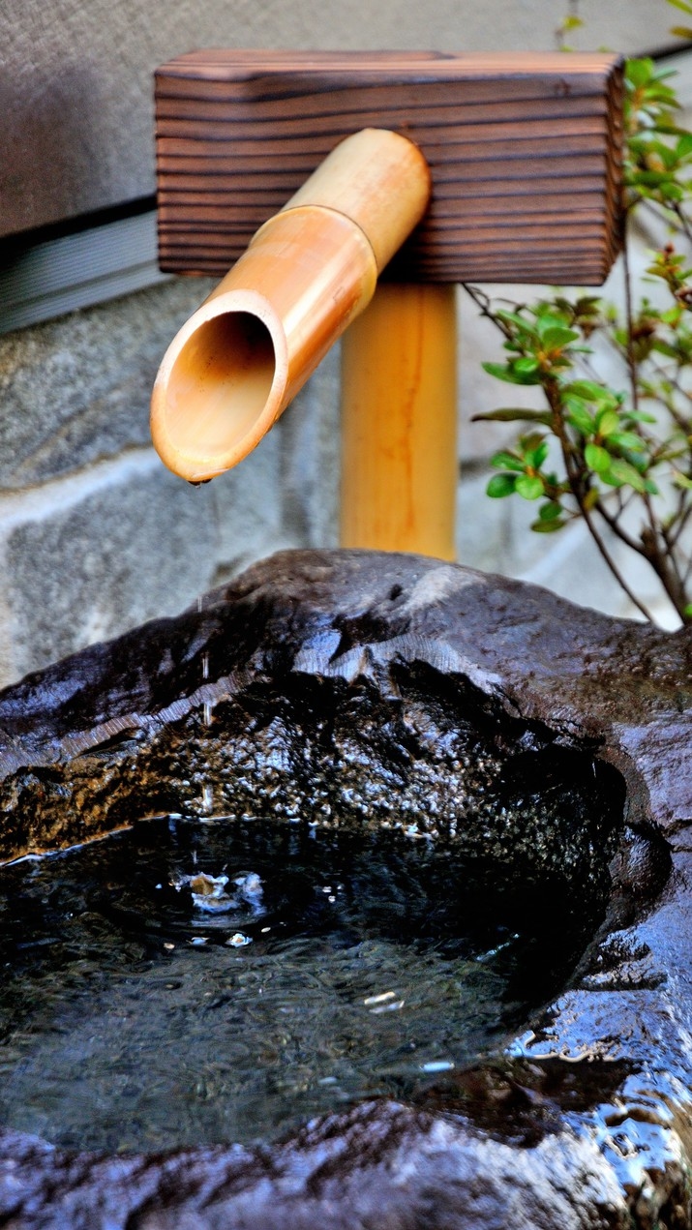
Depth of the green leaf at pixel (x=514, y=416) from the viewer? No need to be exact.
1.07 m.
Depth of the dark wood grain from the viewer? No need to be exact.
0.94 m.
Depth of the surface at (x=617, y=645) from the viewer? No need to be exact.
0.88 m.
Depth of the hollow bamboo tube at pixel (x=285, y=304) from the viewer? No need to be exact.
0.81 m.
Depth of the vertical bamboo pole from the viewer? No need to be exact.
1.02 m.
Depth of the surface at (x=261, y=75) from the viewer? No need to be exact.
0.96 m.
From where this photo was taken, how far away is the surface at (x=158, y=907)? No need to be exact.
0.85 m.
Quick one: depth of the surface at (x=68, y=282)? No need to be exact.
1.08 m.
